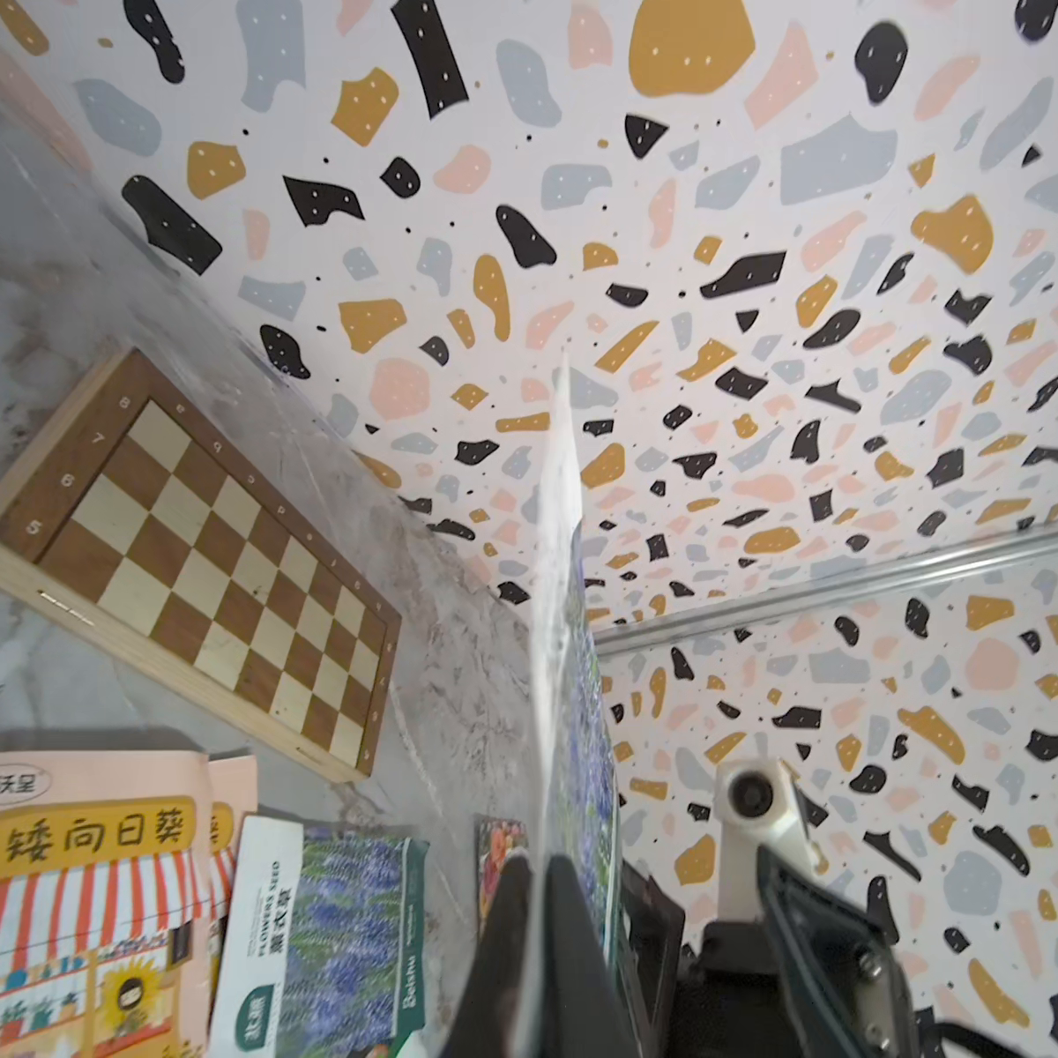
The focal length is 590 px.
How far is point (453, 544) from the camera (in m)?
0.680
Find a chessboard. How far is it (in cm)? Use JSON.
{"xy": [130, 526], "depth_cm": 27.5}
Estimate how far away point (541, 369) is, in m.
0.493
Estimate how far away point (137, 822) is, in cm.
26.5
